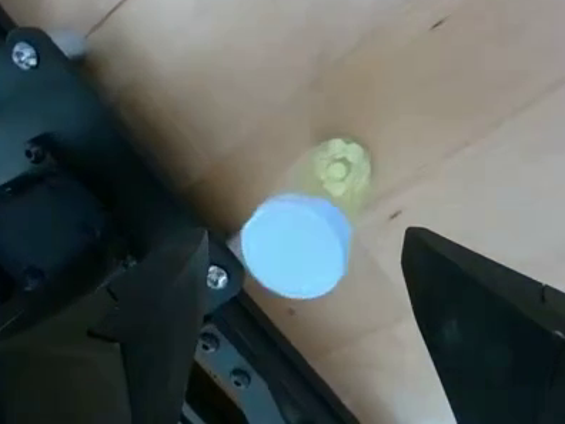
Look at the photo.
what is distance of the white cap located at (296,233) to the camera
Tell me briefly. The white cap located at (296,233) lies at roughly 11.1 centimeters from the camera.
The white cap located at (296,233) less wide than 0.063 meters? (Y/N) Y
